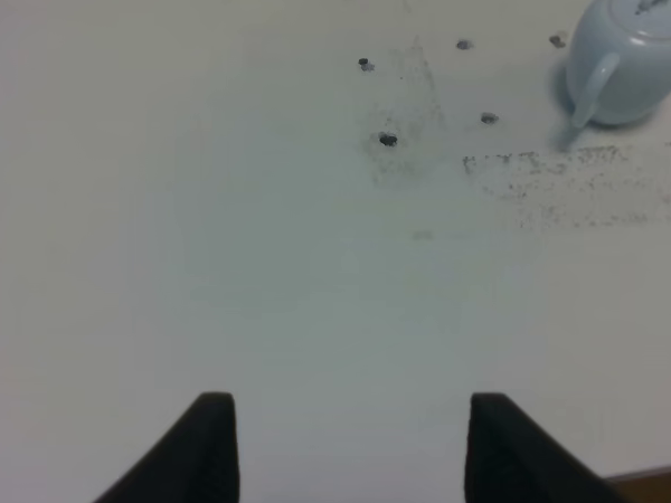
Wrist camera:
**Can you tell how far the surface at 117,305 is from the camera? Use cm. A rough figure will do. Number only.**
37

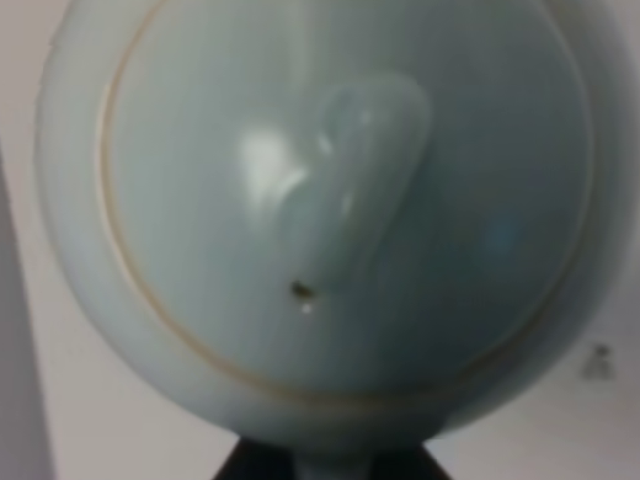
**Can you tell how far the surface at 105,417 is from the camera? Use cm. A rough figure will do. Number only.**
38

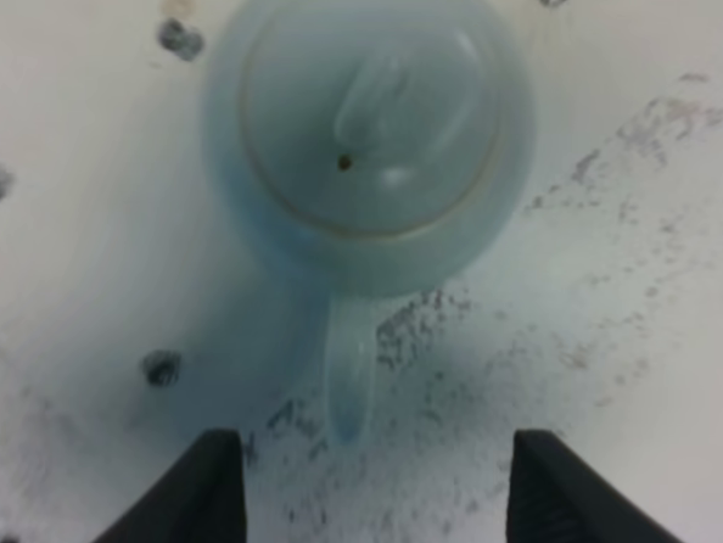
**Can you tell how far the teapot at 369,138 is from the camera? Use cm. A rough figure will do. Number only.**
21

